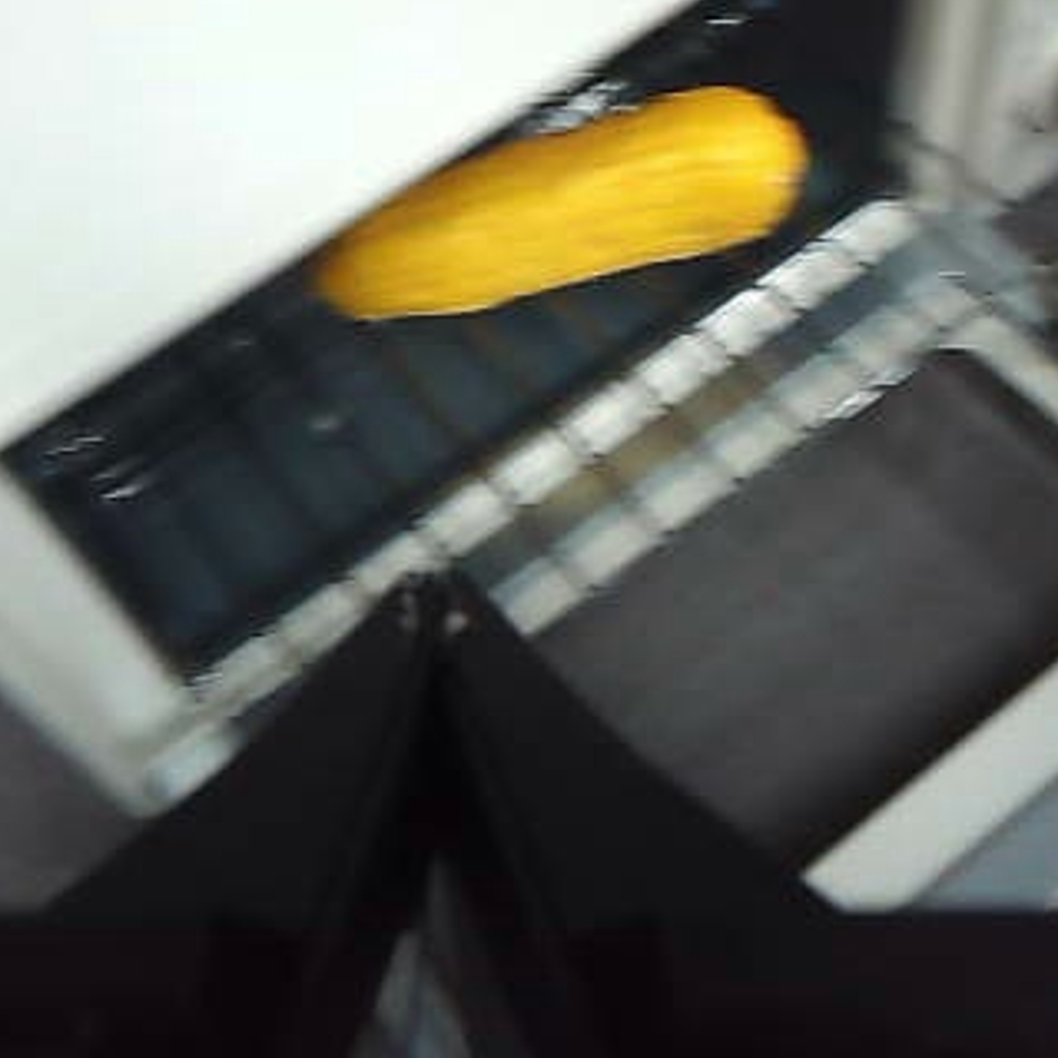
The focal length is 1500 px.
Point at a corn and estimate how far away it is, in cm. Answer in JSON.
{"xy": [565, 197], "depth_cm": 38.2}
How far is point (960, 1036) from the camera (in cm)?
5.1
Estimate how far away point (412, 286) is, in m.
0.381
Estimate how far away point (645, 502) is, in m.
0.461
